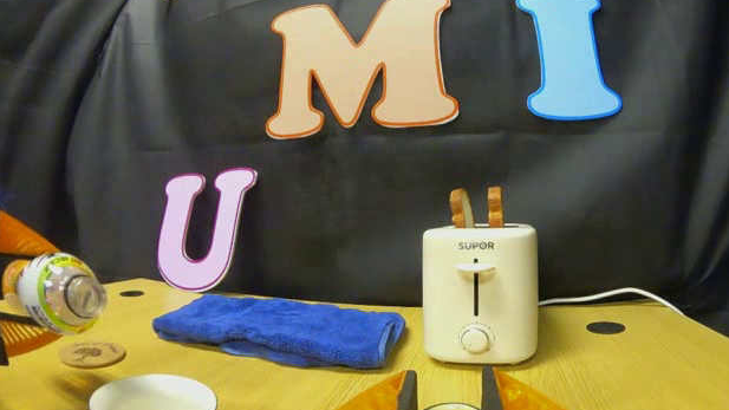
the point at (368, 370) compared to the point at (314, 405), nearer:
the point at (314, 405)
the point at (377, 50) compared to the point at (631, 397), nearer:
the point at (631, 397)
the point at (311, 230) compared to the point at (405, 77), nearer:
the point at (405, 77)
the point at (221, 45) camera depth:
85.8 centimeters
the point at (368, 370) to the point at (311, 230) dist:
42.8 centimeters
